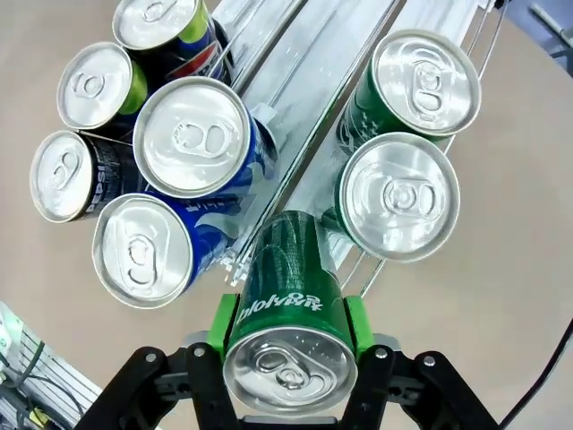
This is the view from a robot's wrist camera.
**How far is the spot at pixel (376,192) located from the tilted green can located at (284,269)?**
about 1.9 in

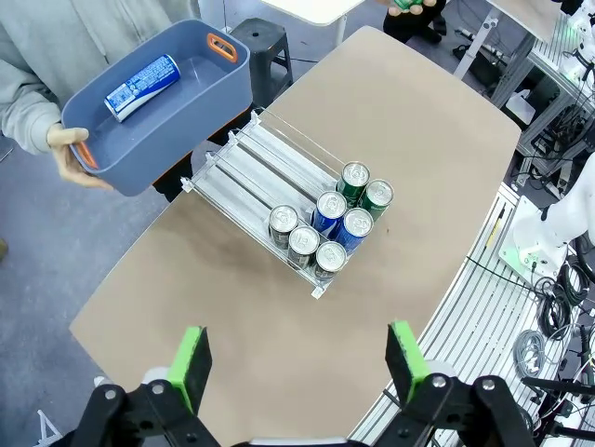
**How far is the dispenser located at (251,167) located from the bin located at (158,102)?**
about 10.0 in

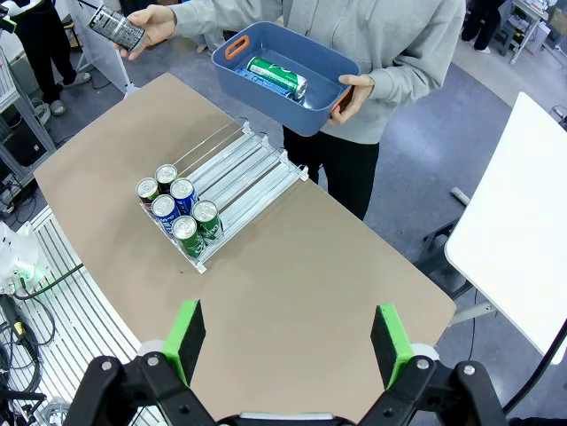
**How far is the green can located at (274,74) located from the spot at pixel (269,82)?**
about 0.8 in

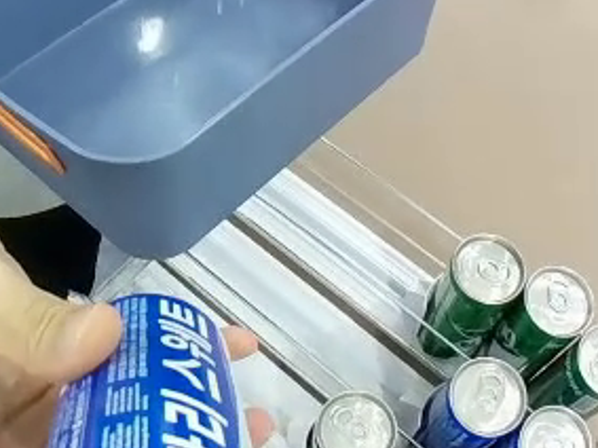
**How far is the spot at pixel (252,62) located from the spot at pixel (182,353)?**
about 13.2 in

